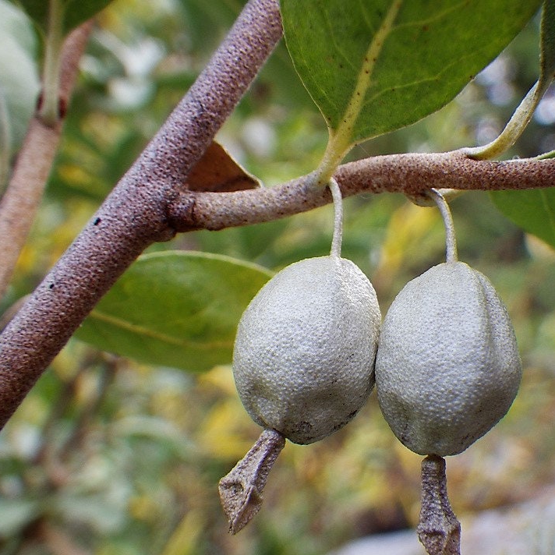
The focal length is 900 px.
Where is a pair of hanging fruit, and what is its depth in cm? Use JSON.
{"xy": [344, 363], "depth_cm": 5.1}
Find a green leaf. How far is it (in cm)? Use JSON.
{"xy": [174, 309], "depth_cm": 7.2}
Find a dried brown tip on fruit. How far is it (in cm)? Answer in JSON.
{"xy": [438, 516], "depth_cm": 5.1}
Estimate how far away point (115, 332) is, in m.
0.074
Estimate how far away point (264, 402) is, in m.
0.052
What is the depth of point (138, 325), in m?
0.073
